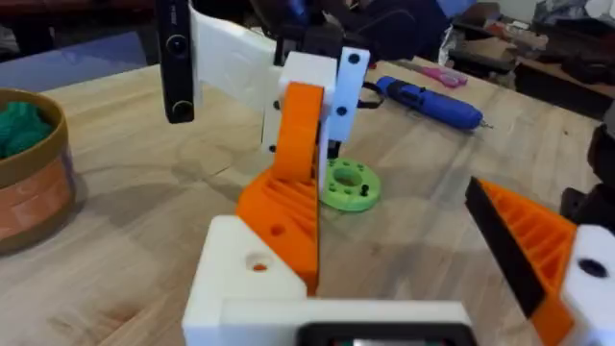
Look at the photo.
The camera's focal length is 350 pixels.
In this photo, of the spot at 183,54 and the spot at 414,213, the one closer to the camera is the spot at 183,54.
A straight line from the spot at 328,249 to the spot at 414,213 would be 13.5 cm long.
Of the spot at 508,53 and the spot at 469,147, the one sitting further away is the spot at 508,53.
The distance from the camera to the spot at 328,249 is 36.9 cm.
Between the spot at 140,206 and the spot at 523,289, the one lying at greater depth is the spot at 140,206.
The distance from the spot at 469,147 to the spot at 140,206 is 51.7 cm.
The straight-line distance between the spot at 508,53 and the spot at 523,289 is 155.6 cm.
